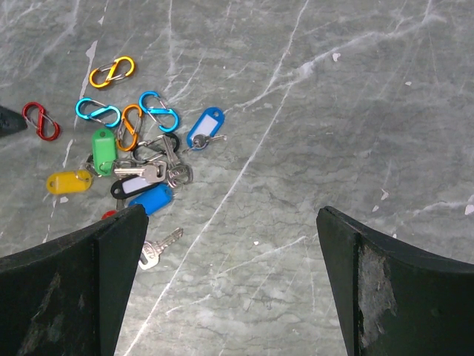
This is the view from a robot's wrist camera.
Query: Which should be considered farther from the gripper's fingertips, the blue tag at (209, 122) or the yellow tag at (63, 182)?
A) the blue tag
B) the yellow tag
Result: B
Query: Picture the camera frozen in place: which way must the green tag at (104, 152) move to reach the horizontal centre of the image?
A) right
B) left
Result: A
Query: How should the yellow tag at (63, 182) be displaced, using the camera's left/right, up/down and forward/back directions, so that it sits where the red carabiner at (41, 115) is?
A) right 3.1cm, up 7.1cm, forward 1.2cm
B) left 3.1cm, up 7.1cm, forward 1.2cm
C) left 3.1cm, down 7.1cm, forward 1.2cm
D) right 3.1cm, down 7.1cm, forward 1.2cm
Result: B
